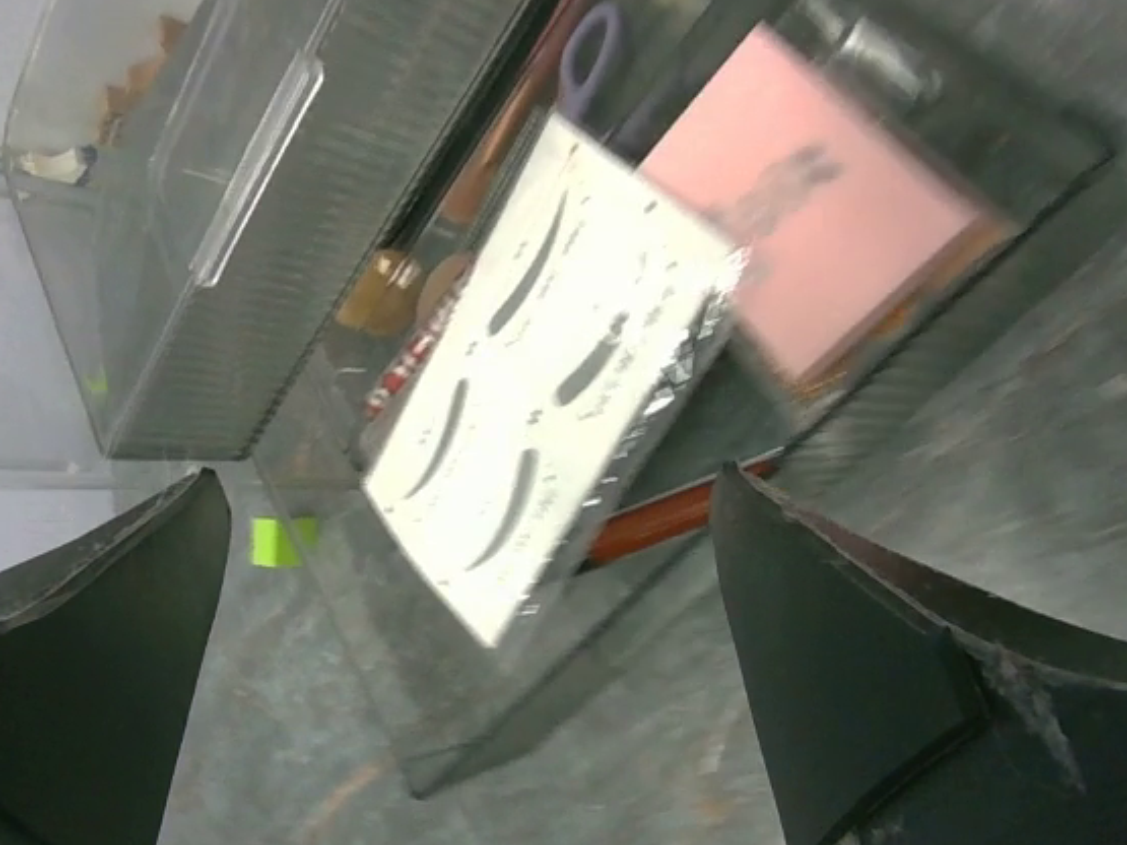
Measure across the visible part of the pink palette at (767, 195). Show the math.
Actual span ≈ 7.3 cm
Opposite edges: (678, 119), (896, 305)
Span in pixels = √((896 - 678)² + (305 - 119)²) = 287 px
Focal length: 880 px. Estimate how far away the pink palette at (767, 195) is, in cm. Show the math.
Depth = focal length × actual span / span in pixels = 880 × 7.3 / 287 = 22.4 cm
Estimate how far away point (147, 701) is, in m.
0.113
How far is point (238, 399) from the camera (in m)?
0.293
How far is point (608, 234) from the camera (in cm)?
24.4
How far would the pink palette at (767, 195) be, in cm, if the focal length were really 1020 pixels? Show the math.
Depth = focal length × actual span / span in pixels = 1020 × 7.3 / 287 = 25.9 cm
